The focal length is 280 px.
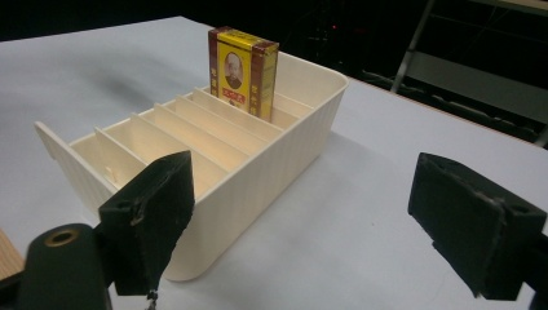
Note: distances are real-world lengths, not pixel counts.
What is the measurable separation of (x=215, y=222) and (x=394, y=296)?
147mm

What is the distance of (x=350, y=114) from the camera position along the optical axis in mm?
417

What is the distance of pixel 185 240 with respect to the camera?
157 mm

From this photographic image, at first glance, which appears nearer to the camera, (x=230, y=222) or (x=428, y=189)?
(x=428, y=189)

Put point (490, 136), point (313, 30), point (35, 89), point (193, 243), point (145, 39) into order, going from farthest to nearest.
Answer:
point (313, 30) > point (145, 39) > point (490, 136) > point (35, 89) > point (193, 243)

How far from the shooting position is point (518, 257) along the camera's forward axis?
0.062 m

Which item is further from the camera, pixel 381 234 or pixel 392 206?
pixel 392 206

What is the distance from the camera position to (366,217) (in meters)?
0.265

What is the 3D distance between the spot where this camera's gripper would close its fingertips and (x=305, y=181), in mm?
183

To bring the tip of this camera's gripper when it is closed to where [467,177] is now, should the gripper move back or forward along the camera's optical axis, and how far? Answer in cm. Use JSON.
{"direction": "back", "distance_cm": 3.8}

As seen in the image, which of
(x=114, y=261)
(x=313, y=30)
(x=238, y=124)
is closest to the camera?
(x=114, y=261)

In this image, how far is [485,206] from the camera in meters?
0.065

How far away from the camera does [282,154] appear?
0.207 m

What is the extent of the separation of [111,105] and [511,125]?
211.6 cm

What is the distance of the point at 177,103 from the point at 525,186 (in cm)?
41.0

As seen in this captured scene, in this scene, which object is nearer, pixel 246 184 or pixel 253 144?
pixel 246 184

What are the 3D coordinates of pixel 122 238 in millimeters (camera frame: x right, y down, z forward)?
(-34, 19, 63)

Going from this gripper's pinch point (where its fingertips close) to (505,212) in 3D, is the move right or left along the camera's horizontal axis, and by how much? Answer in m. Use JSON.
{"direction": "right", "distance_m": 0.042}

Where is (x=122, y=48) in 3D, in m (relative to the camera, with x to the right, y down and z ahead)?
(-0.270, -0.189, 0.497)

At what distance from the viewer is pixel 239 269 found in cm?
21.1

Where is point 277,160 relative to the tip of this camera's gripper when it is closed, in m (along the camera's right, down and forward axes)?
(-0.006, -0.002, 0.094)

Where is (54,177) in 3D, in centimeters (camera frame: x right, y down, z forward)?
(-20.0, 2.1, 25.5)

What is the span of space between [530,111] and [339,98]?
1.599m

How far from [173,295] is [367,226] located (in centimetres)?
17.0

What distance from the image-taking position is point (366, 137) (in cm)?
37.3

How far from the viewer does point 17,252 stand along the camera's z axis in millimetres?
198

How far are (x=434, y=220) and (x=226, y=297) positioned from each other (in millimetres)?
158
